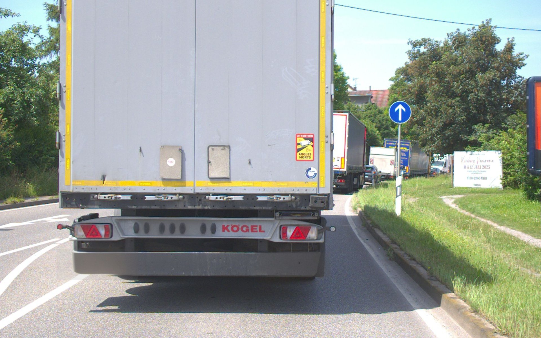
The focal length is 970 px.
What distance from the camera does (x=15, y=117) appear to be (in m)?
31.7

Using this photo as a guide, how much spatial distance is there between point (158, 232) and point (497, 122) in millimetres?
43782

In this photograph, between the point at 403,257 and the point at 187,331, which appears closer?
the point at 187,331

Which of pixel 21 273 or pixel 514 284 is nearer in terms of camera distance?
pixel 514 284

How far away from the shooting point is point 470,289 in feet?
30.6

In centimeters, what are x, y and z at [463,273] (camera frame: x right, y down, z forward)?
(221, 122, 1095)

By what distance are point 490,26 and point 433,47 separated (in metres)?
9.39

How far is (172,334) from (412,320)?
7.52 ft

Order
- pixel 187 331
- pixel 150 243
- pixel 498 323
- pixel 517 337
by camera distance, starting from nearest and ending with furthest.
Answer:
pixel 517 337, pixel 498 323, pixel 187 331, pixel 150 243

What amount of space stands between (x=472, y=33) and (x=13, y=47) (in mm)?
29127

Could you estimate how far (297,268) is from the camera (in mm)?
8898

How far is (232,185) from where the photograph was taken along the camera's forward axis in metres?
8.78

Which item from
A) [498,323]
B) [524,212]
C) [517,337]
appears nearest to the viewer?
[517,337]

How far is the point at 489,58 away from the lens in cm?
5036

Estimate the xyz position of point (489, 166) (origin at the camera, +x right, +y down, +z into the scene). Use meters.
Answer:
(10.61, 0.05, 46.41)

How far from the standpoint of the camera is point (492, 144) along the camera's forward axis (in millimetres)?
46632

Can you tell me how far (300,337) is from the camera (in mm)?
8149

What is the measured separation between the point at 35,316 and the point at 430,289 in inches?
173

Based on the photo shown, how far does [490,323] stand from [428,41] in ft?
173

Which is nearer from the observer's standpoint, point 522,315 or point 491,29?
point 522,315

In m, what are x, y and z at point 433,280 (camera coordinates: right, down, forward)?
(1.87, 1.30, 10.96)

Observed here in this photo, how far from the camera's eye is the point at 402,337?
811cm

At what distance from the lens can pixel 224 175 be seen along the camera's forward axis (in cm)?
910
